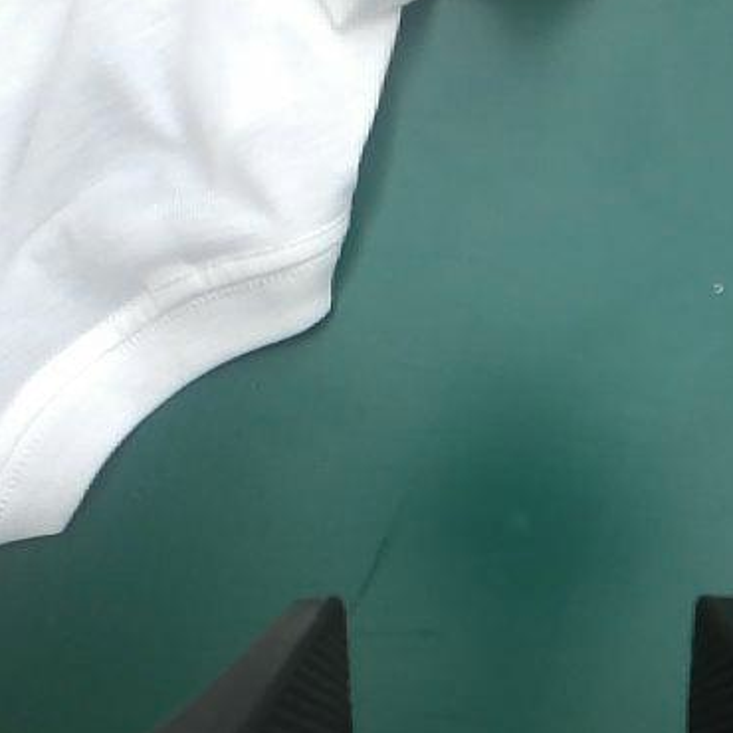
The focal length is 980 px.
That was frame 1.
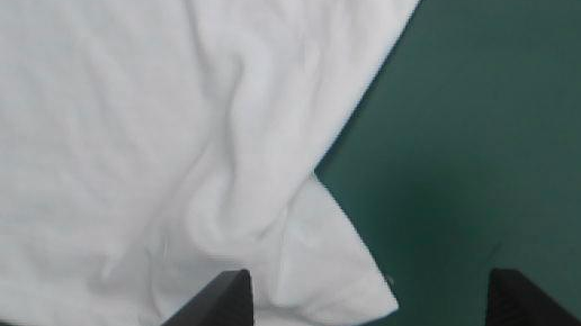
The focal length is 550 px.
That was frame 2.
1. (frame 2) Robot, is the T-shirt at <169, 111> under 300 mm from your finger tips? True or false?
True.
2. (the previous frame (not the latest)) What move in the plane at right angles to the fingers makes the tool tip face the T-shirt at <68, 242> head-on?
The offset is 111 mm to the left and 25 mm up.
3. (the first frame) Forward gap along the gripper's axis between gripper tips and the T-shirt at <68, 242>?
Roughly 144 mm.
